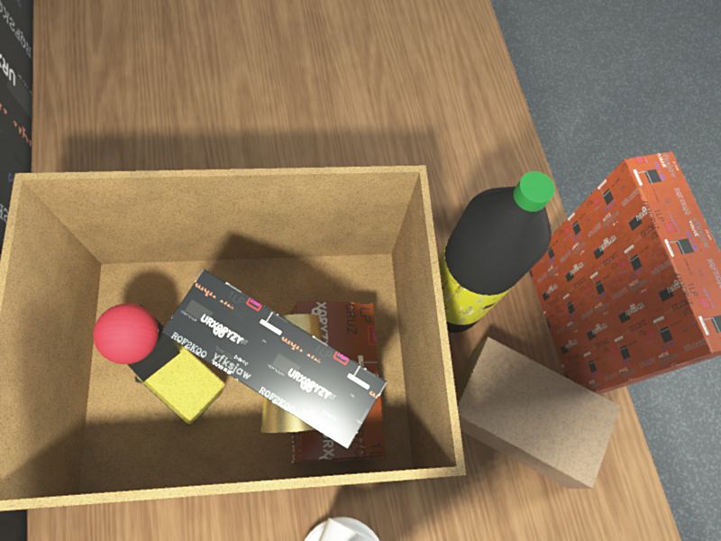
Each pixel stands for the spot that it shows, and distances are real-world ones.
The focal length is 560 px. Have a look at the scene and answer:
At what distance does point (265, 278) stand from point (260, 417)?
180 mm

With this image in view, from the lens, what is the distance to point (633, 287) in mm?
563

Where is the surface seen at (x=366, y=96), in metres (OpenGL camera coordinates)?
(0.009, 0.271, -0.872)

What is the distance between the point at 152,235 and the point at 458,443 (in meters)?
0.426

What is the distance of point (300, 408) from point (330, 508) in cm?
23.4

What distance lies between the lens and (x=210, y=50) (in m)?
0.879

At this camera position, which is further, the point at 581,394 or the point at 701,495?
the point at 701,495

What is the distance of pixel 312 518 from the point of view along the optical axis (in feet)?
2.131

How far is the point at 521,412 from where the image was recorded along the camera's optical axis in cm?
64.6

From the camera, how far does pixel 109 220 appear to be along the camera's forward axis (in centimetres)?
62.4

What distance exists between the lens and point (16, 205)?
52.5 centimetres

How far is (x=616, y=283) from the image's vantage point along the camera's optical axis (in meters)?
0.589

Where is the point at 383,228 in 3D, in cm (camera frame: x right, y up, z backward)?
(2.9, 5.2, -69.6)

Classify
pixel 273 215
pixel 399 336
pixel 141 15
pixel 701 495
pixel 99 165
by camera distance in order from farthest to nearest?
pixel 701 495, pixel 141 15, pixel 99 165, pixel 399 336, pixel 273 215

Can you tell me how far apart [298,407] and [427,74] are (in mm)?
618

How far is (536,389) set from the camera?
0.657m

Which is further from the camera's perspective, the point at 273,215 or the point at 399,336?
the point at 399,336

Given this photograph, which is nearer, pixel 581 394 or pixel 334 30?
pixel 581 394

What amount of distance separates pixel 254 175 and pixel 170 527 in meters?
0.408

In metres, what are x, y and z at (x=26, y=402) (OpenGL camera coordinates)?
(-0.314, -0.124, -0.527)

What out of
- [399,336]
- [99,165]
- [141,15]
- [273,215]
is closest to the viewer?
[273,215]

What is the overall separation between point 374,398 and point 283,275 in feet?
1.004

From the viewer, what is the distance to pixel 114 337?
1.763 feet
